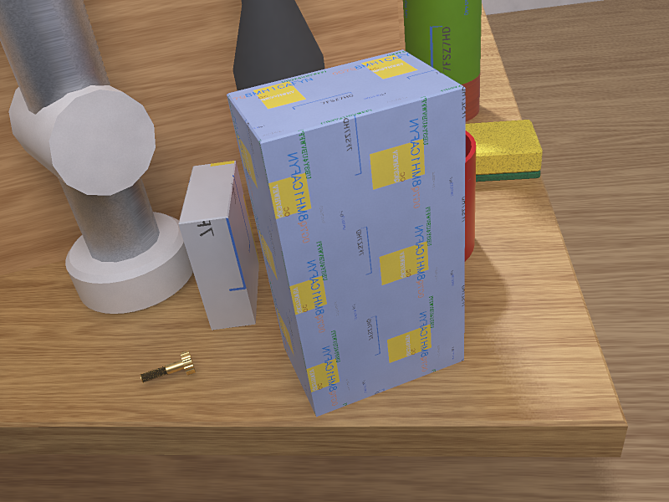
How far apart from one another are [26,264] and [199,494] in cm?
64.8

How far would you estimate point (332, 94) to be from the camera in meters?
0.280

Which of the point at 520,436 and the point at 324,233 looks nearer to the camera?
the point at 324,233

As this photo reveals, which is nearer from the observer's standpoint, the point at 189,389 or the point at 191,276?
the point at 189,389

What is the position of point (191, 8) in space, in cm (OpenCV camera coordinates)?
(-9.7, -16.4, 42.7)

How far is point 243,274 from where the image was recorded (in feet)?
1.295

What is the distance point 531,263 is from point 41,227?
14.39 inches

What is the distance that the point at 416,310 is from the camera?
0.332m

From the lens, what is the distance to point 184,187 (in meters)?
0.498

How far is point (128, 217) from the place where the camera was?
42.0cm

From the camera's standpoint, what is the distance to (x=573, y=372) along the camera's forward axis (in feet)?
1.157

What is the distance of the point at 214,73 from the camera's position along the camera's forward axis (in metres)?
0.455

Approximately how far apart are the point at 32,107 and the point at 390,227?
229 millimetres

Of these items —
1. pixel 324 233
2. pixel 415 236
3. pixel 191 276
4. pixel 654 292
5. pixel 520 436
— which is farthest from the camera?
pixel 654 292

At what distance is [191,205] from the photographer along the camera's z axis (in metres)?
0.381

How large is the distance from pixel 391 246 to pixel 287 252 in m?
0.053

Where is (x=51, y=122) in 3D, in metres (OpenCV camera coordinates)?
(-0.160, -0.073, 0.358)

